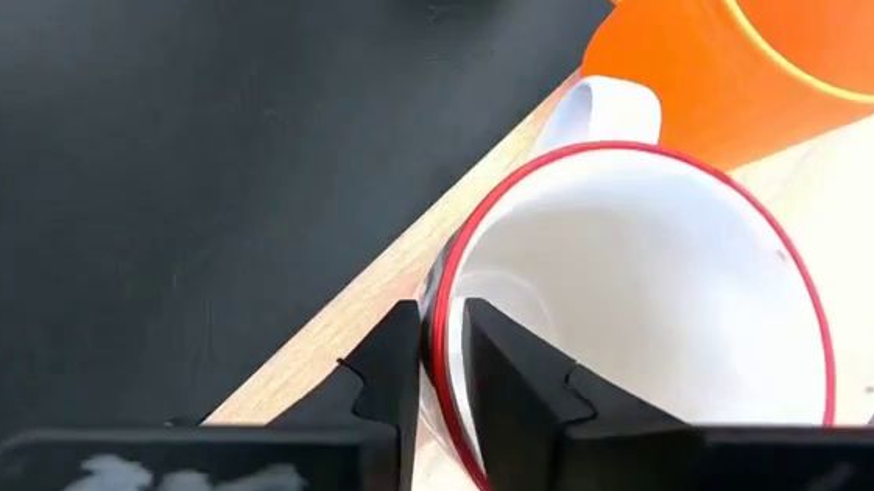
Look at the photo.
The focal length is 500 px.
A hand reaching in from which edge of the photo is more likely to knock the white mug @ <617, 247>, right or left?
right
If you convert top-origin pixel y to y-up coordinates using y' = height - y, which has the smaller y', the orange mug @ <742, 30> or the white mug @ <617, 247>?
the white mug
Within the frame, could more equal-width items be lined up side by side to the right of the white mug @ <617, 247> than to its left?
no
